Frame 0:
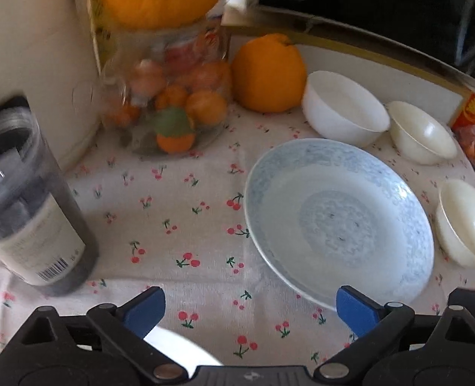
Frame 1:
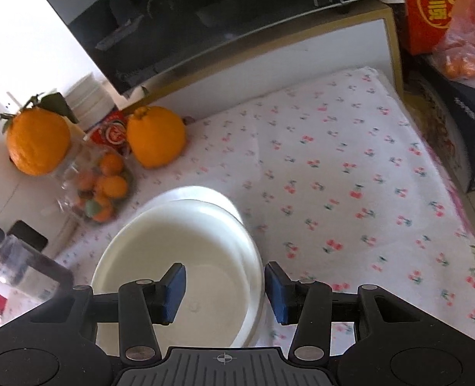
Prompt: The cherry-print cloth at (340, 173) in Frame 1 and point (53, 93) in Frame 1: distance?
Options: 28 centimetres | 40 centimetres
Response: 40 centimetres

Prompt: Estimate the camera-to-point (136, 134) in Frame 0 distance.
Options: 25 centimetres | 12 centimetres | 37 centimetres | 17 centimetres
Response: 25 centimetres

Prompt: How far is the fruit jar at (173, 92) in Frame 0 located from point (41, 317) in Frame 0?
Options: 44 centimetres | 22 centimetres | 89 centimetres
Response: 22 centimetres

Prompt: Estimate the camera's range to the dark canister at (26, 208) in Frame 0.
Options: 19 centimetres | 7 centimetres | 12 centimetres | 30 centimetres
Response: 12 centimetres

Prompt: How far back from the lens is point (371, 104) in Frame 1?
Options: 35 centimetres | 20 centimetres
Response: 35 centimetres

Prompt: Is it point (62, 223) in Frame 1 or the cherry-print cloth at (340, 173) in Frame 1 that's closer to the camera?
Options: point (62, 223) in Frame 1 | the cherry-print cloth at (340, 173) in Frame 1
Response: the cherry-print cloth at (340, 173) in Frame 1

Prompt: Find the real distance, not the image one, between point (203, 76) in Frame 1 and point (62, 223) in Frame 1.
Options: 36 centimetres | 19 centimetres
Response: 36 centimetres

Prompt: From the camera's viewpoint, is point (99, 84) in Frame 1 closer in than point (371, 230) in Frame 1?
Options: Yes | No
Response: No

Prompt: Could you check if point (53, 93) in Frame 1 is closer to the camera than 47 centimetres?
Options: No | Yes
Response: Yes

